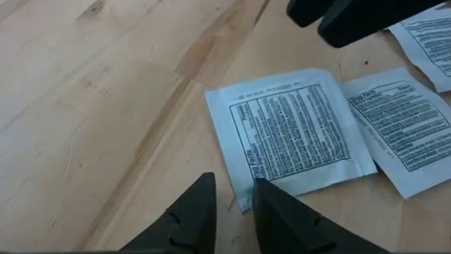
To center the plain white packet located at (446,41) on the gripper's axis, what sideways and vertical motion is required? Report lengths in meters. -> 0.111 m to the right; 0.052 m up.
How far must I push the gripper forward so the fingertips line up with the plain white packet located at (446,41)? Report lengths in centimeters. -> About 6.1 cm.
